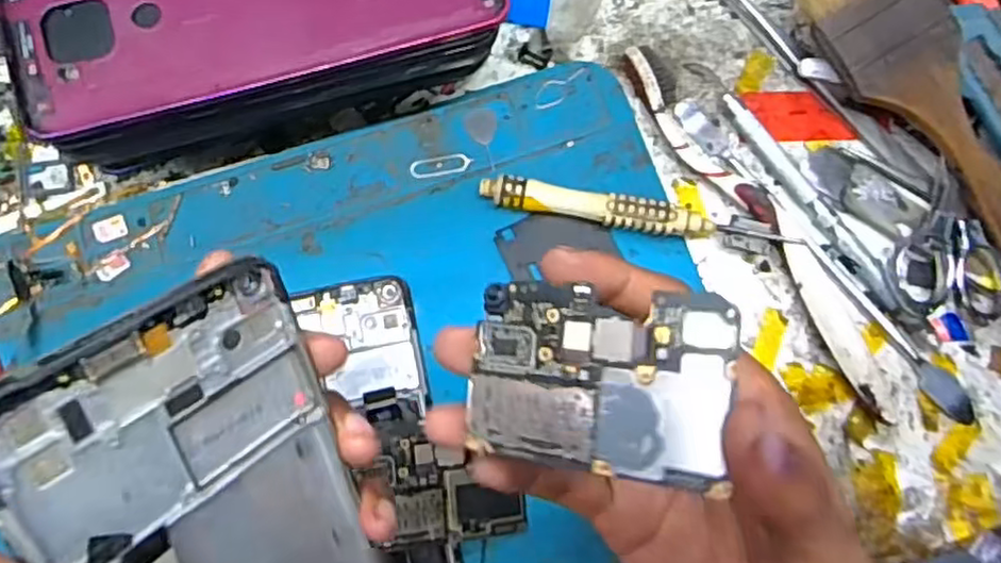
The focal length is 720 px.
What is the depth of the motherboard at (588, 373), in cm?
17.5
